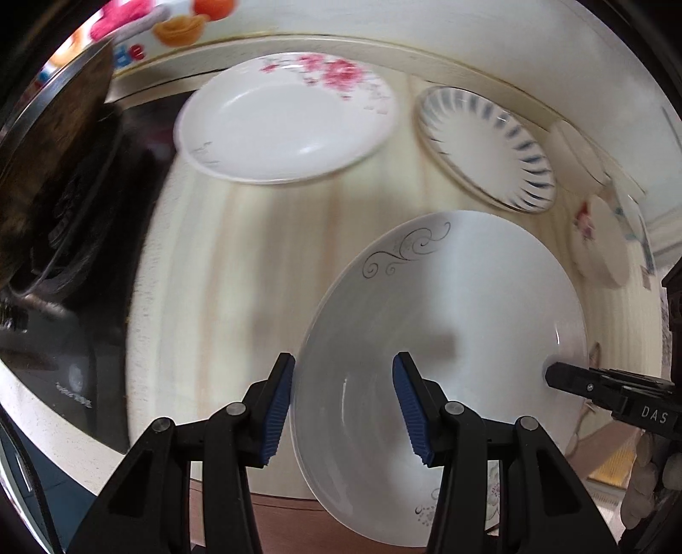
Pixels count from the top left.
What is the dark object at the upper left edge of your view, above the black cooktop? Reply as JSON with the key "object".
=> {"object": "metal pan"}
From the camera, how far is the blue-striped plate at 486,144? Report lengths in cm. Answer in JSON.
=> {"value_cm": 25.7}
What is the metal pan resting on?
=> The metal pan is on the black cooktop.
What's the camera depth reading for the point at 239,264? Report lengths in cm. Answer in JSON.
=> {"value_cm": 19.4}
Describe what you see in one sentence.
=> A gripper with blue-padded fingers is over a large white dish on a light-coloured counter, with patterned plates, bowls and a black cooktop around it.
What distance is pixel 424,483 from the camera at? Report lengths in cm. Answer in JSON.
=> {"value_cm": 13.1}
